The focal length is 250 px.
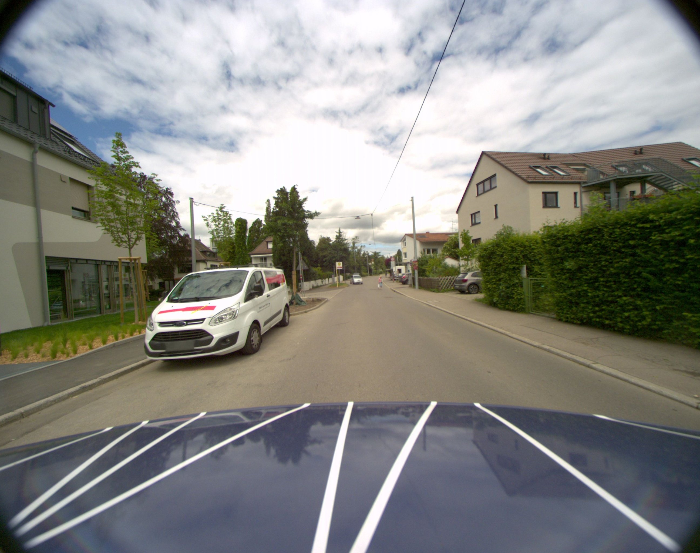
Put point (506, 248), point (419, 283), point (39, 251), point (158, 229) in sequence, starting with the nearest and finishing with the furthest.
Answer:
1. point (506, 248)
2. point (39, 251)
3. point (419, 283)
4. point (158, 229)

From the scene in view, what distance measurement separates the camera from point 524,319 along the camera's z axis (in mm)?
7908

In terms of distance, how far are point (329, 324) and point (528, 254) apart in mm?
7188

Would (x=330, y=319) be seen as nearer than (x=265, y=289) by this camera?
No

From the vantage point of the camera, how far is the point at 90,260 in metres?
11.3

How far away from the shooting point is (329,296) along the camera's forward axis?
67.6 feet

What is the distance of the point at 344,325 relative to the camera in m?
8.44

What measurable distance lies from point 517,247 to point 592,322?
3393 millimetres

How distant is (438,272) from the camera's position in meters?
19.9

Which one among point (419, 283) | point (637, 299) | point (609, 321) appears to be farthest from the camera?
point (419, 283)

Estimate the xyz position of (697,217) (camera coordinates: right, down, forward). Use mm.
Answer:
(5266, -937, 3741)

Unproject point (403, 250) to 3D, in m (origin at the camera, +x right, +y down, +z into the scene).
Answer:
(12.30, -6.89, 58.25)

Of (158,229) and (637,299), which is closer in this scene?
(637,299)

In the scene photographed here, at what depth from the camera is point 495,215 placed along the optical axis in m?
23.2

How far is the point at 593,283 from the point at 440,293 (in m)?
12.1

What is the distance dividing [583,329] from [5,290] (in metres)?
17.6

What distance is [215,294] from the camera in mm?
6398

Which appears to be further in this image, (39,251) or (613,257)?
(39,251)

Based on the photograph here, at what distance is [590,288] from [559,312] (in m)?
1.25

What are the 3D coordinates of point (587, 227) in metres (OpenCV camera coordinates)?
(5.31, -1.16, 5.54)

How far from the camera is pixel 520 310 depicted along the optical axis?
811 cm

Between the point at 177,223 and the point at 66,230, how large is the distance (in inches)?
1389

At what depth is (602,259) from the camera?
530 centimetres
